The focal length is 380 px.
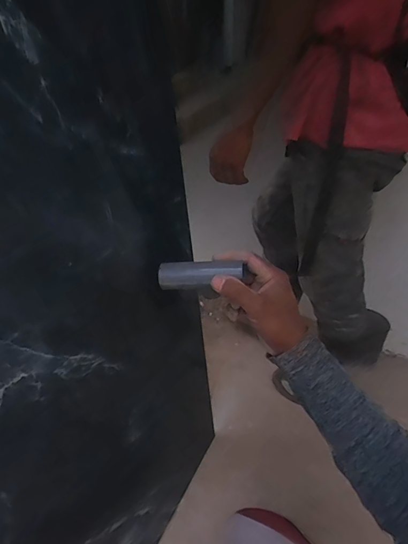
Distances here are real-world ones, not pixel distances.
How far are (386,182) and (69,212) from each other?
0.575 m

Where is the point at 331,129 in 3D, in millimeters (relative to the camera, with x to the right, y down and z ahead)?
(190, -212, 562)

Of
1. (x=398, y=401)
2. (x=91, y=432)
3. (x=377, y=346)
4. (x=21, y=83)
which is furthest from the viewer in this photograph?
(x=398, y=401)

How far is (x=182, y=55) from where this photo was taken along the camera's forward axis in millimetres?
884

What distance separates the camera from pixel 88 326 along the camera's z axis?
0.486 m

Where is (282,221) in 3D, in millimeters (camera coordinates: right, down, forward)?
(204, -129, 972)

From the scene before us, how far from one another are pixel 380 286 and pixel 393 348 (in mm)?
249

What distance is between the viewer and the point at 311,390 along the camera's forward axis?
425 mm

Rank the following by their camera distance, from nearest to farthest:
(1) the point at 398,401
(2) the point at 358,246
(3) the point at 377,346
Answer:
(2) the point at 358,246
(3) the point at 377,346
(1) the point at 398,401

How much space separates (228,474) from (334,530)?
26.4cm

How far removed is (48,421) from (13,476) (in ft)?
0.219

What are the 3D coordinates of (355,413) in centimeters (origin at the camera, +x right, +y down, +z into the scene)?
(16.6, 15.6, 41.4)

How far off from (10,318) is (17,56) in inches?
9.76

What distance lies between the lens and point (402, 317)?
113.5 cm

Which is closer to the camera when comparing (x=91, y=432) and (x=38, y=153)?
(x=38, y=153)

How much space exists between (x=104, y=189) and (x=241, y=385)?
2.704 feet

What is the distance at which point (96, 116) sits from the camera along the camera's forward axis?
16.99 inches

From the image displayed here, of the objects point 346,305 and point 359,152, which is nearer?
point 359,152

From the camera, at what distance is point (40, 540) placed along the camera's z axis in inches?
20.16

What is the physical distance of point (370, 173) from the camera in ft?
2.082

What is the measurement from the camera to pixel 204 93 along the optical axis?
34.89 inches

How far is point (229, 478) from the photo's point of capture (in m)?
0.951

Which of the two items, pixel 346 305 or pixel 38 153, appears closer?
pixel 38 153
